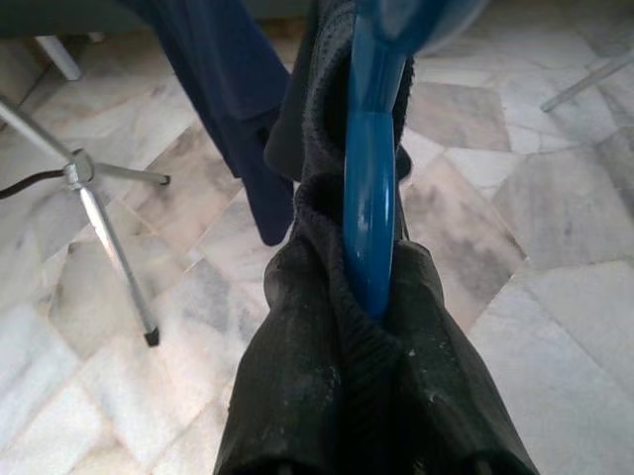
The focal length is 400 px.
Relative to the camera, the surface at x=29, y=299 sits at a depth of 91.0 cm.
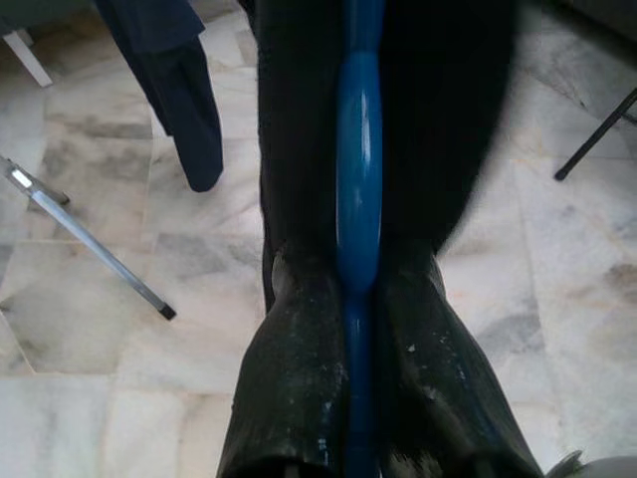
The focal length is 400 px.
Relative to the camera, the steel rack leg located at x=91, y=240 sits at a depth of 71.8 cm.
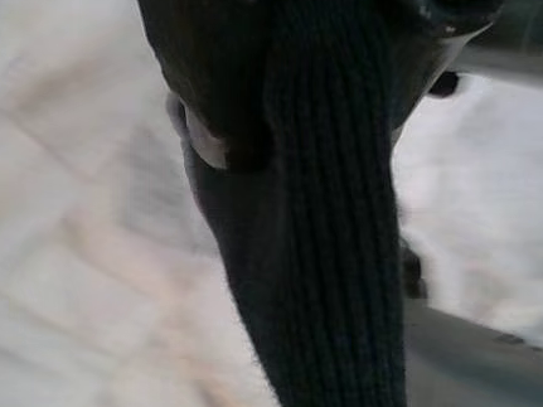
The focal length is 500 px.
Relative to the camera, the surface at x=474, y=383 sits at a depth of 26.6 cm.
